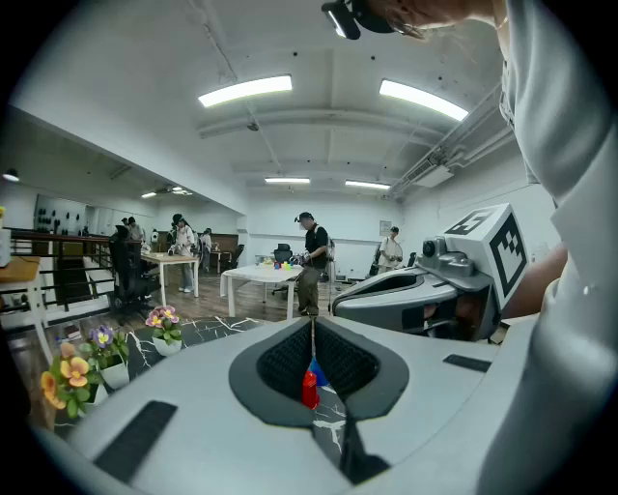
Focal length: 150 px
**In the actual world, the spot at column 174, row 259 is how far from the spot at column 415, row 133 in m?**
4.71 m

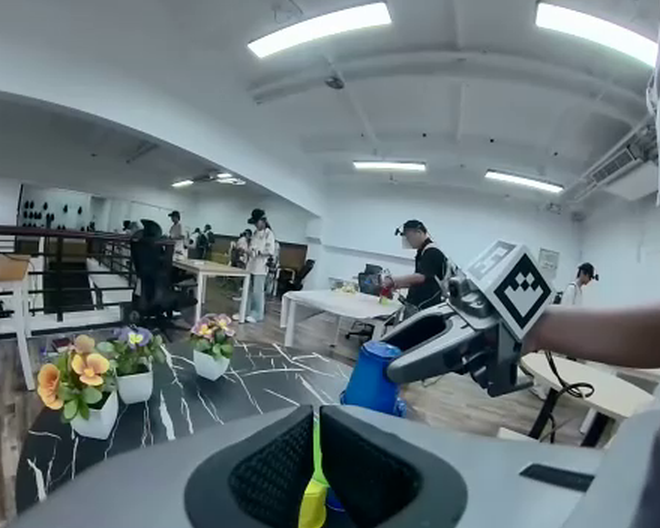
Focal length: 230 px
**In the actual world, the spot at column 341, row 437 is how far from the spot at column 285, row 354 in m?**
0.66 m

